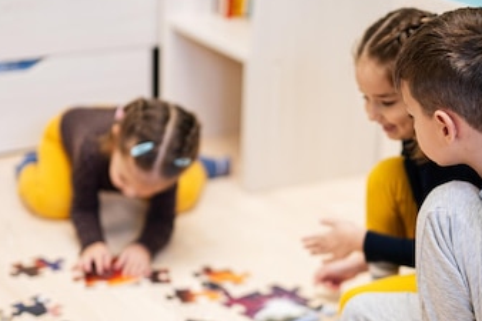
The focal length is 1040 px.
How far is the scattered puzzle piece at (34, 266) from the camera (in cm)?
235.9
